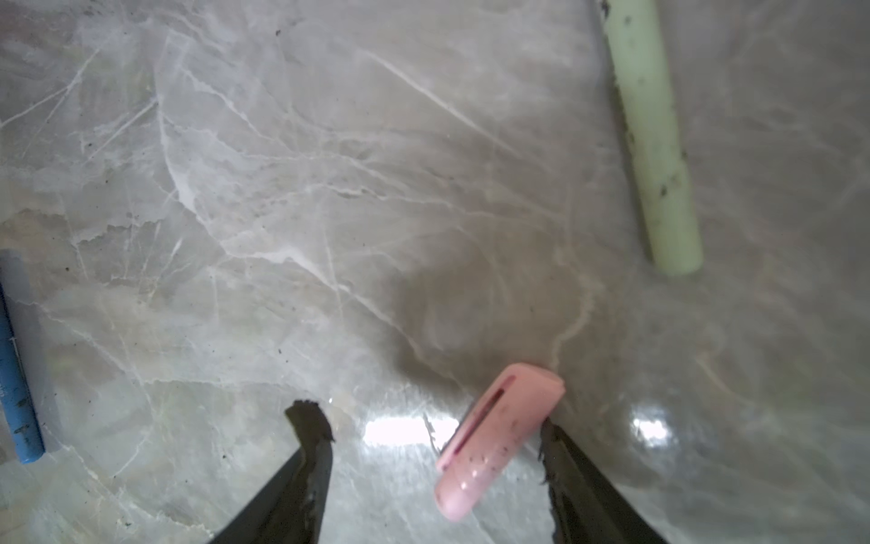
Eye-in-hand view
Fill the blank with left or right so the sentence is incorrect for the camera view: 'The gripper is not to the ___ of the pale green barrel seen at (653, 141).'
[1] right
[2] left
Answer: 2
Scanning this photo from bottom to top, which do you reach first, the pink cap seen at (499, 443) or the pale green barrel seen at (653, 141)?
[1] the pink cap
[2] the pale green barrel
Answer: 1
Pushing it toward the image centre, which direction does the pale green barrel seen at (653, 141) go: left or right?
[1] left
[2] right
Answer: 1
